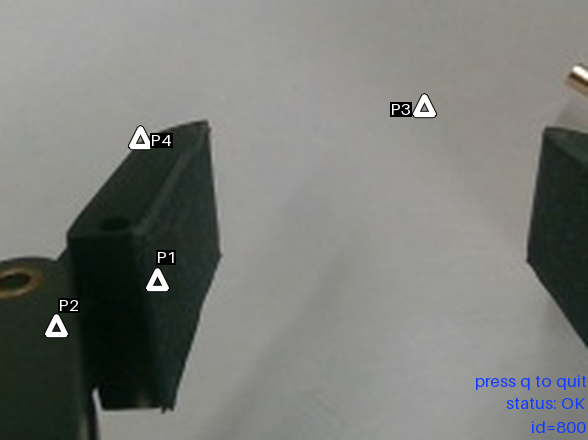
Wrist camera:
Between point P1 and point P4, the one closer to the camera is point P1.
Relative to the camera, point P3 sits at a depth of 206 mm.
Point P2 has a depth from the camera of 69 mm.
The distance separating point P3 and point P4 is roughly 91 mm.
